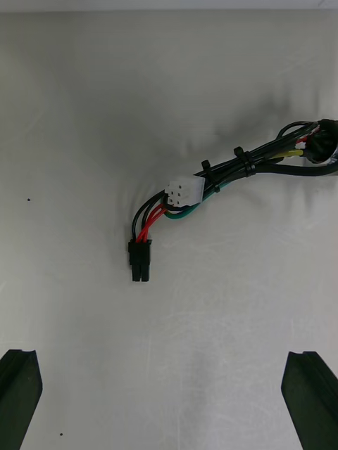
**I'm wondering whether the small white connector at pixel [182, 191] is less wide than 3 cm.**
yes

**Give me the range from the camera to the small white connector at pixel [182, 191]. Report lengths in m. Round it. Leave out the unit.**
0.14

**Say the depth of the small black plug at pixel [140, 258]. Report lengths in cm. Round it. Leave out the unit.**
17

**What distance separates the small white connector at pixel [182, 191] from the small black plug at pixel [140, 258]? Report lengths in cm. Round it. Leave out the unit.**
6

